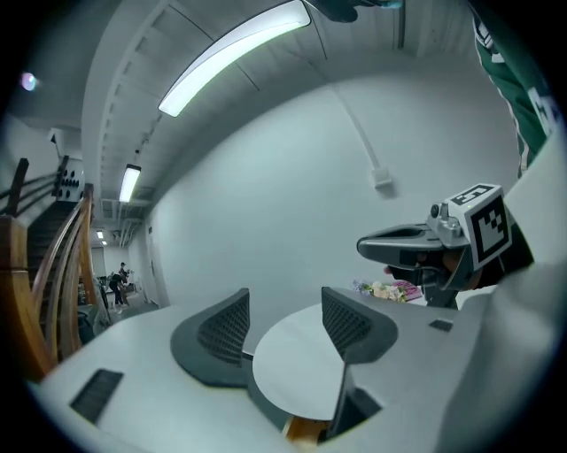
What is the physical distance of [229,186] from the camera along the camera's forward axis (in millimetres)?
1017

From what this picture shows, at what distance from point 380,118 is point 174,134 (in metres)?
1.97

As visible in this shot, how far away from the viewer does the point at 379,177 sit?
0.55 meters

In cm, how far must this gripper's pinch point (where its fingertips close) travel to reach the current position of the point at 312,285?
70.2

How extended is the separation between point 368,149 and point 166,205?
2.41 metres

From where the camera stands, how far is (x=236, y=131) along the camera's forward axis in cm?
100.6

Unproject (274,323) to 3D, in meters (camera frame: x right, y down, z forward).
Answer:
(-0.069, 0.701, 0.832)

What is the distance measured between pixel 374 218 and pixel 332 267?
1.116 ft

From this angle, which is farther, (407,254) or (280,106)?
(280,106)

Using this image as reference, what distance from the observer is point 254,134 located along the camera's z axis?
91.9 cm

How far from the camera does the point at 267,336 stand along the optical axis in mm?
439

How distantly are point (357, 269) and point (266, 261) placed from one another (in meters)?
0.55

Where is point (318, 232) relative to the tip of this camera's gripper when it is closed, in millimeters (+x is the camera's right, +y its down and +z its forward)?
(183, -19, 611)

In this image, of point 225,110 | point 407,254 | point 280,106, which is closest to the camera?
point 407,254

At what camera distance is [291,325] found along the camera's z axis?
1.631 feet

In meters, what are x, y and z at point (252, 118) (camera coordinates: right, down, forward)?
(-0.271, -0.924, 0.939)

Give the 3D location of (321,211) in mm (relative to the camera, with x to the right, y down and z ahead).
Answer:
(205, -83, 716)

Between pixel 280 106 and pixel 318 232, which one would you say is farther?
pixel 280 106

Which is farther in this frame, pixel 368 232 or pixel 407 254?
pixel 368 232

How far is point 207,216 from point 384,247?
1.29 meters

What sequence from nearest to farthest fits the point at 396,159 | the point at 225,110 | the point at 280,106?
1. the point at 396,159
2. the point at 280,106
3. the point at 225,110

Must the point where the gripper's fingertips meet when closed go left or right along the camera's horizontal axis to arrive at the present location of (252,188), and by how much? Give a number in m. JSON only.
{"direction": "left", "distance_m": 0.234}

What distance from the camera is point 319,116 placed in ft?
2.32

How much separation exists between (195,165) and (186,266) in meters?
1.18

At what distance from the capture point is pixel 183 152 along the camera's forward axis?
1420mm

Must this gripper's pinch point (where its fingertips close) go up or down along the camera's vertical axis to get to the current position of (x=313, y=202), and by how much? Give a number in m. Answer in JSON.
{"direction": "up", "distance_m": 0.189}

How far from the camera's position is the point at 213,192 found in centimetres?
110.4
